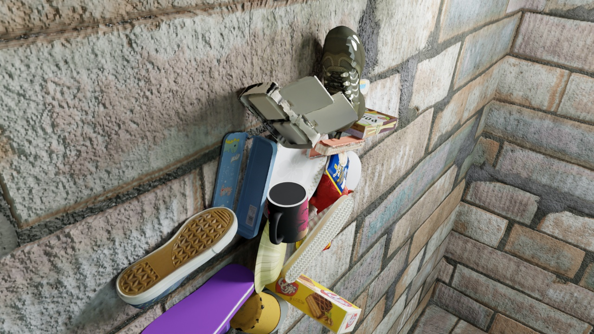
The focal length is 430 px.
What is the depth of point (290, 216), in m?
0.807
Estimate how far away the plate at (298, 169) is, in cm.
92.6
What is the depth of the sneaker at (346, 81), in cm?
89.8
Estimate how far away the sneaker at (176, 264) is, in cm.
74.1
